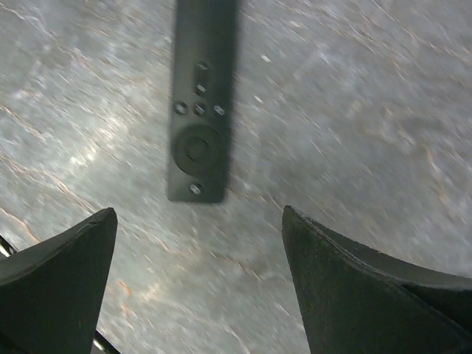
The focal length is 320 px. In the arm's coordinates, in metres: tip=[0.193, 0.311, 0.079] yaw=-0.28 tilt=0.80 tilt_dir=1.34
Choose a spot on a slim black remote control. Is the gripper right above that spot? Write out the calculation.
Slim black remote control: at (206, 26)
Where the gripper would land: (203, 196)
Error right in the picture ≈ 0.002 m
Error up in the picture ≈ 0.106 m
Picture right, in the arm's axes = (cos(yaw), sin(yaw)) = (cos(-0.28), sin(-0.28)) = (0.961, -0.276)
Picture up, in the arm's axes = (-sin(yaw), cos(yaw)) = (0.276, 0.961)
Move = error right × picture right + error up × picture up = 0.002 × (0.961, -0.276) + 0.106 × (0.276, 0.961) = (0.031, 0.101) m
Target = tip + move = (0.193, 0.311) + (0.031, 0.101) = (0.224, 0.412) m
Distance to move = √(0.031² + 0.101²) = 0.106 m
Lined up (within 0.02 m)? 0.106 ≥ 0.02, so no
